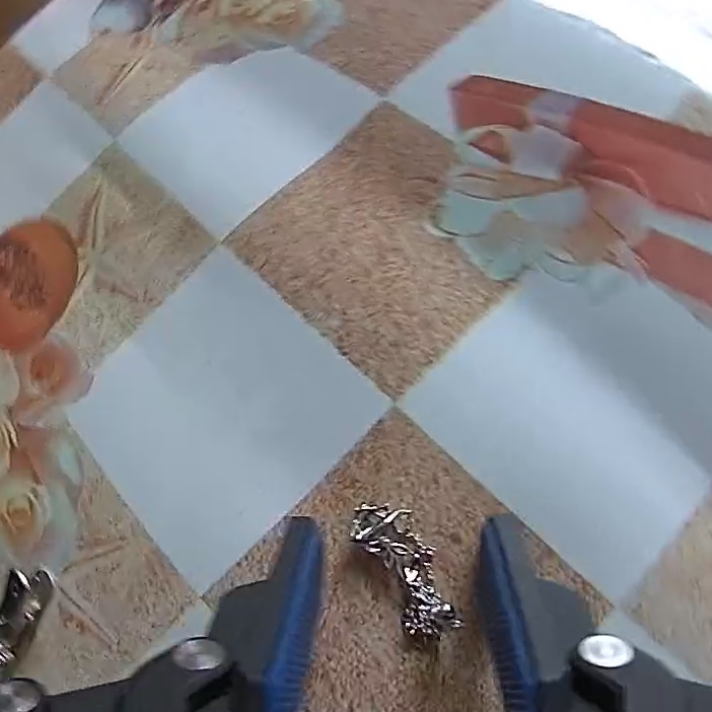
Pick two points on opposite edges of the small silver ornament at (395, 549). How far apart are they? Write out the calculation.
True size ≈ 3.3 cm
Edges: (368, 502), (444, 635)
Size in pixels = √((444 − 368)² + (635 − 502)²) = 153 px
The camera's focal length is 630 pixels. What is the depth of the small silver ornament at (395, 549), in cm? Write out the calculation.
Depth = focal length × true size ÷ size in pixels = 630 × 3.3 ÷ 153 = 13.6 cm
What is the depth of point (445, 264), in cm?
14.9
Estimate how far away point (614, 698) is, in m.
0.070
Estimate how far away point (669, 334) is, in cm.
13.5
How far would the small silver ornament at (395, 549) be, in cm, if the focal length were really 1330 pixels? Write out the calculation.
Depth = focal length × true size ÷ size in pixels = 1330 × 3.3 ÷ 153 = 28.7 cm
